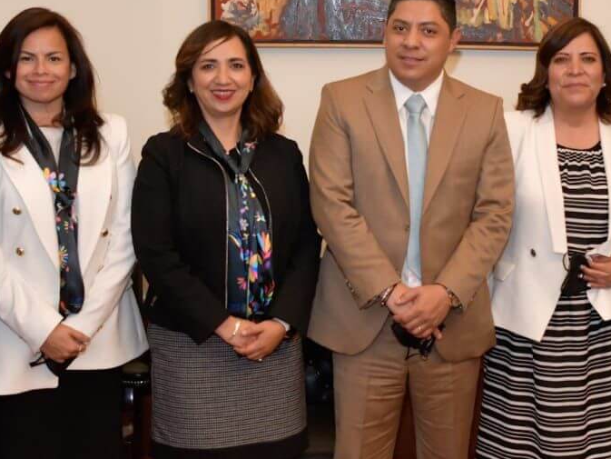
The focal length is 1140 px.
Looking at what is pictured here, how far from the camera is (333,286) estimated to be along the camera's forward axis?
2.96 m

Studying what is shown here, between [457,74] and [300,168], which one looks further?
[457,74]

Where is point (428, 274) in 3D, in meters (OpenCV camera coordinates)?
(0.31, 0.12, 2.90)

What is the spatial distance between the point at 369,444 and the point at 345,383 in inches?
6.7

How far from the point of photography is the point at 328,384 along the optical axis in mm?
3553

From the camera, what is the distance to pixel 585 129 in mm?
3096

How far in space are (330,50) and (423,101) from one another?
3.34ft

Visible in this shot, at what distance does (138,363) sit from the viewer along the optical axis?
3.32 metres

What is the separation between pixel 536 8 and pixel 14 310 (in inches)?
81.7

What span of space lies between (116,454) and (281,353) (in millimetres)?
502

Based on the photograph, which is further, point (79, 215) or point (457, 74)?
point (457, 74)

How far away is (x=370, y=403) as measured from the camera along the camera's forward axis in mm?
2932

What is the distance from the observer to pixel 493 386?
124 inches

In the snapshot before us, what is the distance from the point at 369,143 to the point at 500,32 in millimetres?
1185

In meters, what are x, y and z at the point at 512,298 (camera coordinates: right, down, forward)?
(0.56, 0.19, 3.05)

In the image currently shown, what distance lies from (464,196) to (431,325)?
35cm

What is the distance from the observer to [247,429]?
9.52 feet

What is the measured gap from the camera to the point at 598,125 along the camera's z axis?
312 centimetres

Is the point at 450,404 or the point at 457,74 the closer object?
the point at 450,404

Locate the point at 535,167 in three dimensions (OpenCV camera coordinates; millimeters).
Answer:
(615, -165, 3045)

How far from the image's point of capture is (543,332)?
299 centimetres
